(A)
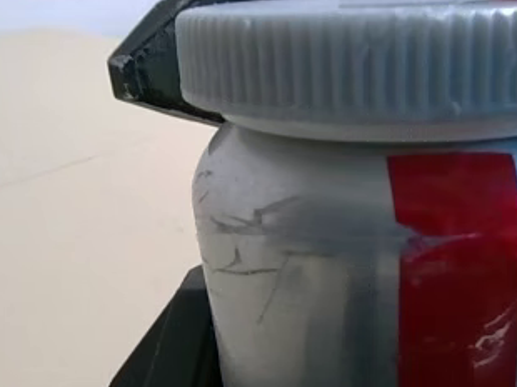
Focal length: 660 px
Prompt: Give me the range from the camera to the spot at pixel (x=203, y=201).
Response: 8.5 cm.

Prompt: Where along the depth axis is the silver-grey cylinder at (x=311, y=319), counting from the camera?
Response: 7.7 cm.

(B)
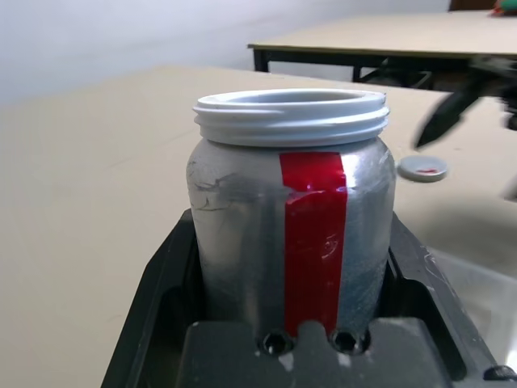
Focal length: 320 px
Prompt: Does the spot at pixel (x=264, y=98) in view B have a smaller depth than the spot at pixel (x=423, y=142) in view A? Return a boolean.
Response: False

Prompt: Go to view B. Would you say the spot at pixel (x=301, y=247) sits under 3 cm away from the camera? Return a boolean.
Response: False

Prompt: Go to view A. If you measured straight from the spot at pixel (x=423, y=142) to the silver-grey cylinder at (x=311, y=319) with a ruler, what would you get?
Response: 2.4 cm.

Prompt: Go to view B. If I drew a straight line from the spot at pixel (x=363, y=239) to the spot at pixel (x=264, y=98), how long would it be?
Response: 4.8 cm.

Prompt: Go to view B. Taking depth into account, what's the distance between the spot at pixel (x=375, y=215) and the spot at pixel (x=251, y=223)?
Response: 2.8 cm.

